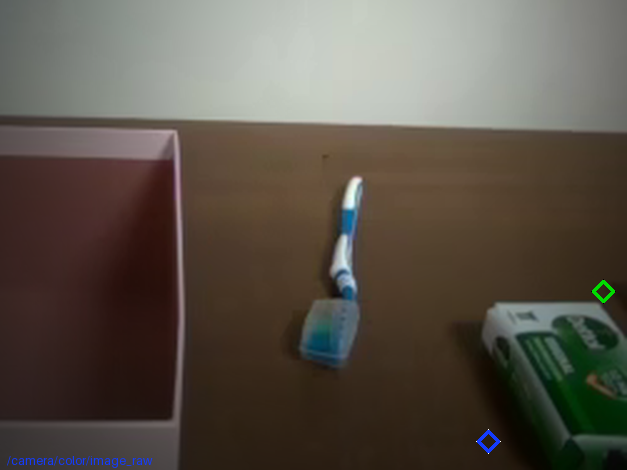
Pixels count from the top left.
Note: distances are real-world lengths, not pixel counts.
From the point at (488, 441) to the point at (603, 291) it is 15.1 centimeters.
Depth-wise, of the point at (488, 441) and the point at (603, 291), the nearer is the point at (488, 441).
